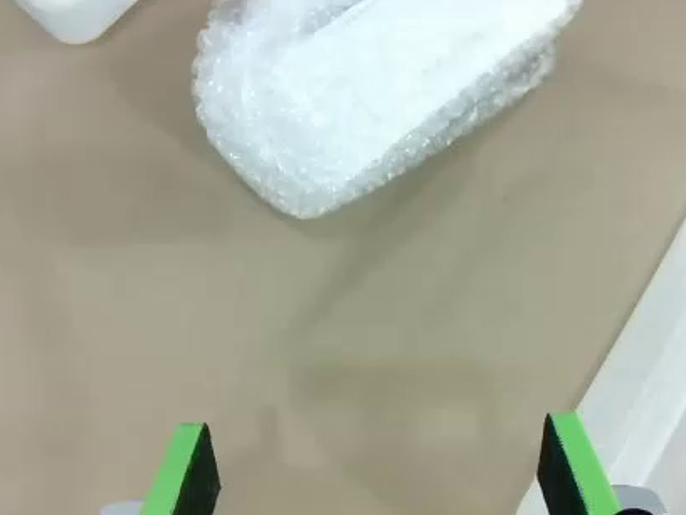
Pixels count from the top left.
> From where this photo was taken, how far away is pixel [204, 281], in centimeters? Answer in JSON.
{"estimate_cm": 26.0}
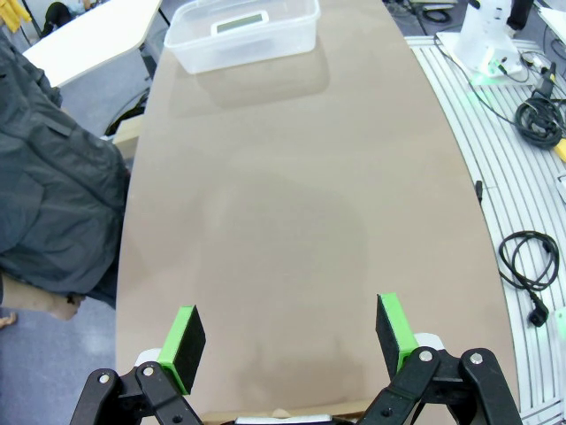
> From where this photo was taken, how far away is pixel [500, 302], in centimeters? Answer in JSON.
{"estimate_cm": 37.9}
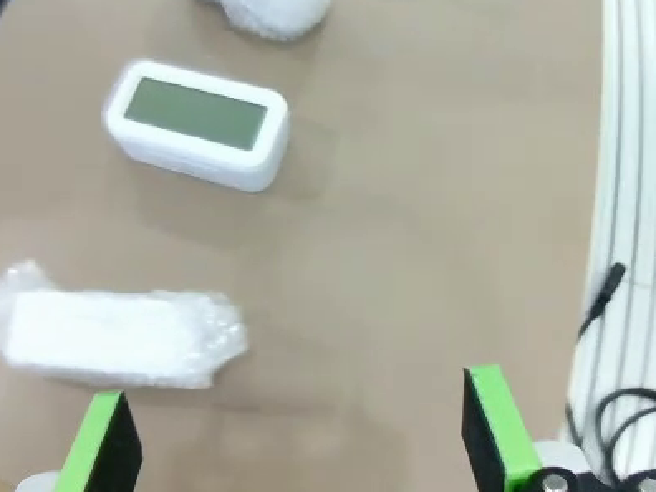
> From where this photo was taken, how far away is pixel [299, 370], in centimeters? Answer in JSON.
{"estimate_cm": 43.7}
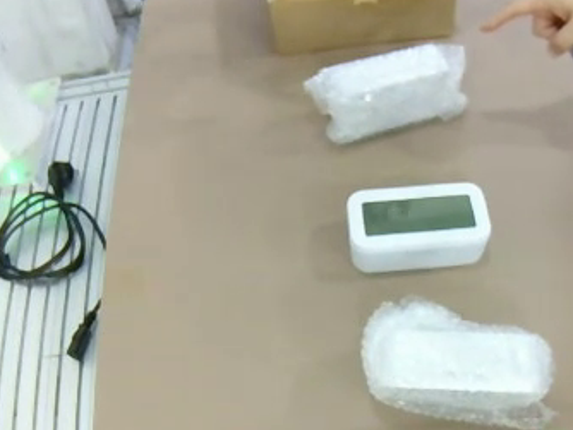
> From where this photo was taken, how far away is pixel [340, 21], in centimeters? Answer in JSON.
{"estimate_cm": 78.5}
